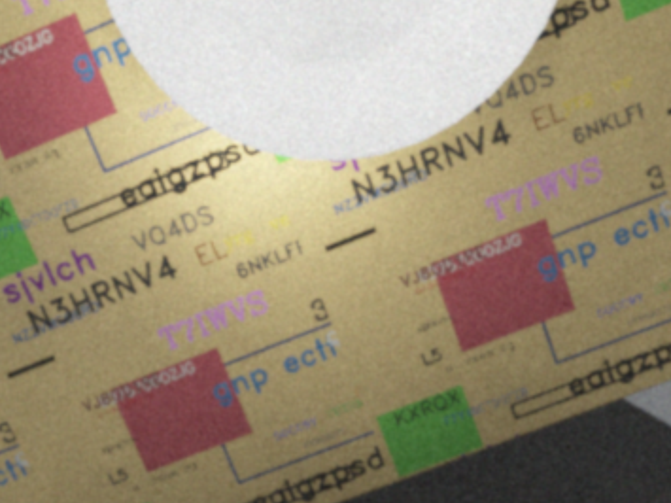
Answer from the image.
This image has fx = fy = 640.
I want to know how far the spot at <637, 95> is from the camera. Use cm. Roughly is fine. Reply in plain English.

The camera is separated from the spot at <637, 95> by 43cm.

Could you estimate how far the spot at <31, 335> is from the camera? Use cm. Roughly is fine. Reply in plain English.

From the lens, the spot at <31, 335> is about 39cm away.

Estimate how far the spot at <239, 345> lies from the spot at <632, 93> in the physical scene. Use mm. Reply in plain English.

The straight-line distance between the spot at <632, 93> and the spot at <239, 345> is 285mm.

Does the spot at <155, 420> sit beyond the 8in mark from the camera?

Yes

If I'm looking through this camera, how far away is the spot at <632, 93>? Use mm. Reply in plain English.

Measured from the camera, the spot at <632, 93> is 427mm away.

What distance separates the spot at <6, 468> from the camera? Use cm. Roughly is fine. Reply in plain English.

The camera is separated from the spot at <6, 468> by 39cm.

